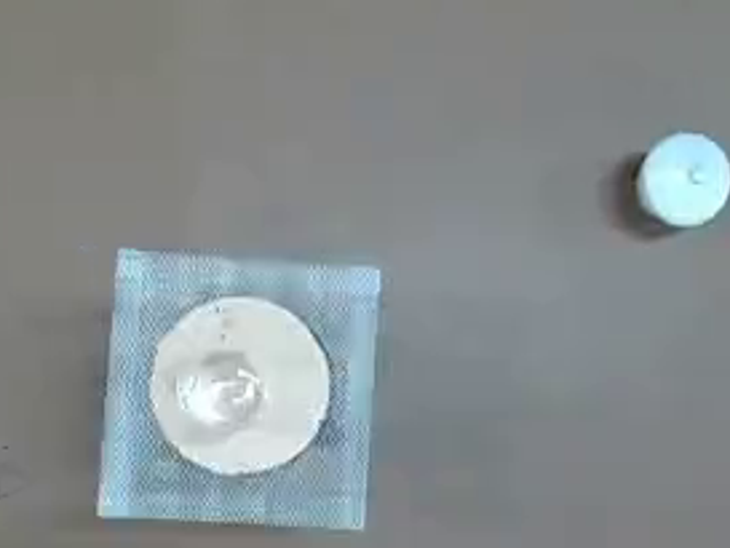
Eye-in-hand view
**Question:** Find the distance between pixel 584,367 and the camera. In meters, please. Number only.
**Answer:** 0.629

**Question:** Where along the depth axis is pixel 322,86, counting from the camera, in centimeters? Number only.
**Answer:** 63.4

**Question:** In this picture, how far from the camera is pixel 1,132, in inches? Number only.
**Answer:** 24.0

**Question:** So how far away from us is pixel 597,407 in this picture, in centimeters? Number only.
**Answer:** 62.7

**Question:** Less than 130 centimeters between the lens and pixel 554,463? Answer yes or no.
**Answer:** Yes.

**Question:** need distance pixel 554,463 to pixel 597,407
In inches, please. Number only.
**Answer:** 1.7

